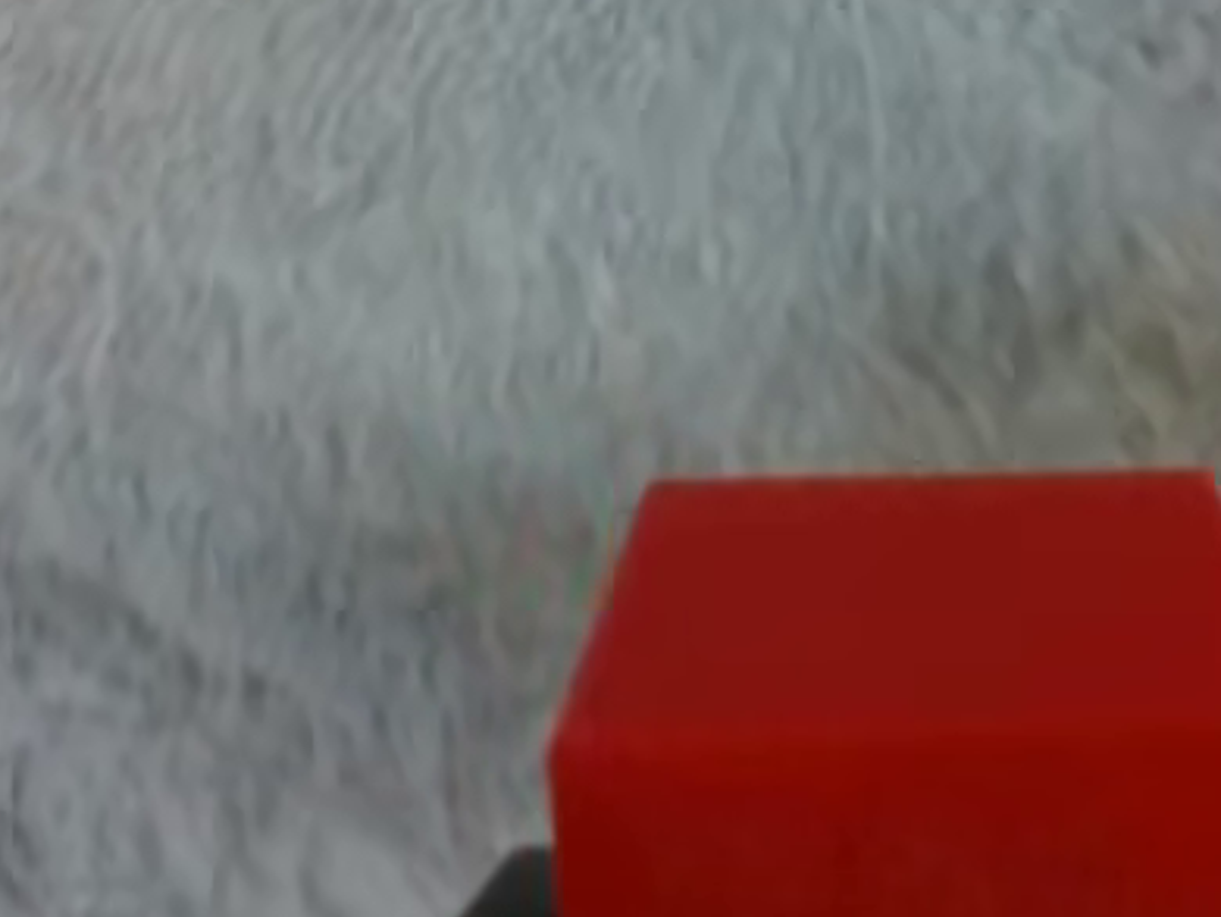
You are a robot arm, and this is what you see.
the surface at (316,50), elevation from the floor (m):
0.00
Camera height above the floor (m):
0.16
